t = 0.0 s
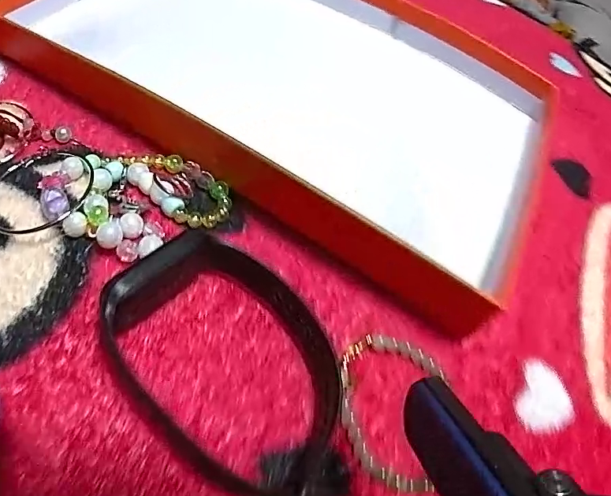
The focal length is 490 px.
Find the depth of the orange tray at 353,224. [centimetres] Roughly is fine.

17

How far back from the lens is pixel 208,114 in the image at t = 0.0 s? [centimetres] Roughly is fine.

23

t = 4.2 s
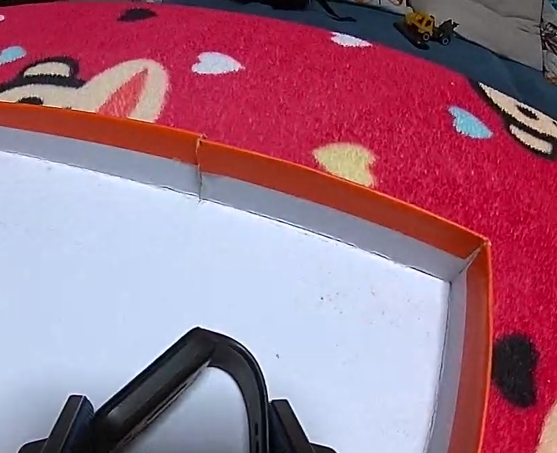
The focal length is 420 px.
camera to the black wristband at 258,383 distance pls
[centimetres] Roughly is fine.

12

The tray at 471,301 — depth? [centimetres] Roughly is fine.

14

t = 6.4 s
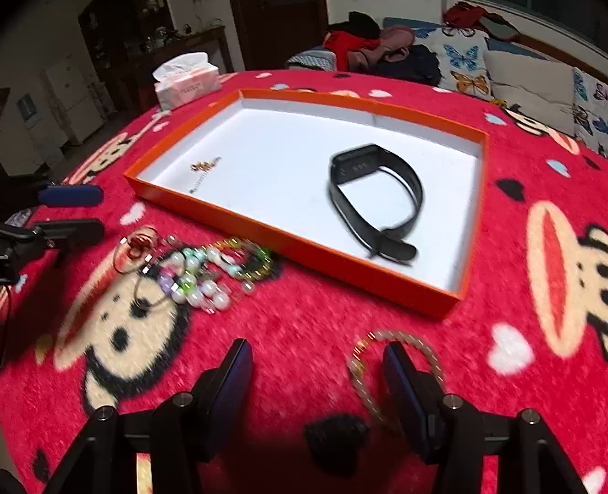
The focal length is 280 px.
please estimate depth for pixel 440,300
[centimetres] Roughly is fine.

13

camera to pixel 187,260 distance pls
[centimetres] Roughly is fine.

18

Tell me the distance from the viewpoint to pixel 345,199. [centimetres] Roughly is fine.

18

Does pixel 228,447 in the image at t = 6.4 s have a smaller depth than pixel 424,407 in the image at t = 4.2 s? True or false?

true

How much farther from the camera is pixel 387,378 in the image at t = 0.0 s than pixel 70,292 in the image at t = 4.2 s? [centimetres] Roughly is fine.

3

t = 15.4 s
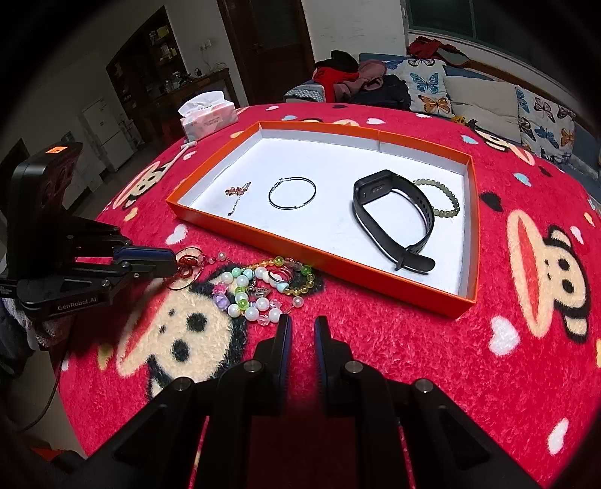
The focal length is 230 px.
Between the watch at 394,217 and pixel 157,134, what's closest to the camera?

watch at 394,217

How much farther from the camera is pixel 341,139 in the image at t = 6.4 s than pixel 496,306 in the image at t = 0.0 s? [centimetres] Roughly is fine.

10

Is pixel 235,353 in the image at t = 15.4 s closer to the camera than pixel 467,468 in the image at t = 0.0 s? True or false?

false

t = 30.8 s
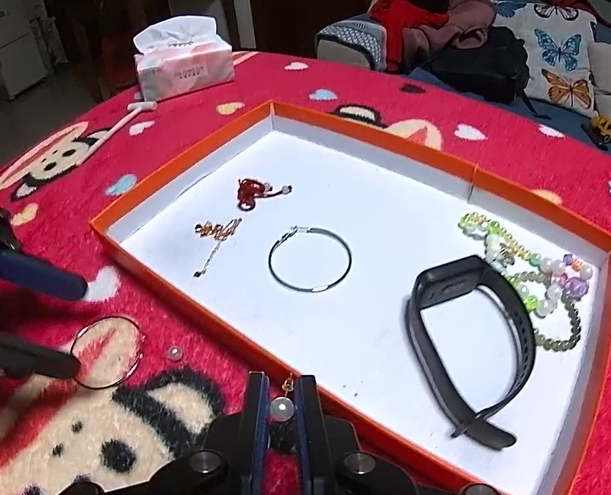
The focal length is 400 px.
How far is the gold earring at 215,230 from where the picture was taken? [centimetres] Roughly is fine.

26

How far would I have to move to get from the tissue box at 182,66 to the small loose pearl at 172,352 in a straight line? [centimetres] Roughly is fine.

38

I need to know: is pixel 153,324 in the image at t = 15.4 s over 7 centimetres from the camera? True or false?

true

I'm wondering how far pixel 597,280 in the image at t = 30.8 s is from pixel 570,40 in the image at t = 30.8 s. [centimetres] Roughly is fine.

153

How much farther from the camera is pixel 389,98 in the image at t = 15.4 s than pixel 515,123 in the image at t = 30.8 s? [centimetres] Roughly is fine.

64

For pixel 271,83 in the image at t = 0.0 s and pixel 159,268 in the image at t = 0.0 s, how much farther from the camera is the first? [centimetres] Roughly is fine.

10

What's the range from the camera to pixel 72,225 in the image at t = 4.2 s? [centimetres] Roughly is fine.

16

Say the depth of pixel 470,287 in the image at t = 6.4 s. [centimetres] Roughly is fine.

15

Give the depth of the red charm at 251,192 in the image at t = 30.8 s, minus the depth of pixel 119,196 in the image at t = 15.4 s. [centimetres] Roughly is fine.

-8

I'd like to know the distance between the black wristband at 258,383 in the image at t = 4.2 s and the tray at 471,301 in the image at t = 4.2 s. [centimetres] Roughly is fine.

8

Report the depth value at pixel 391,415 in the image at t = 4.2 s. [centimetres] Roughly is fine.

13

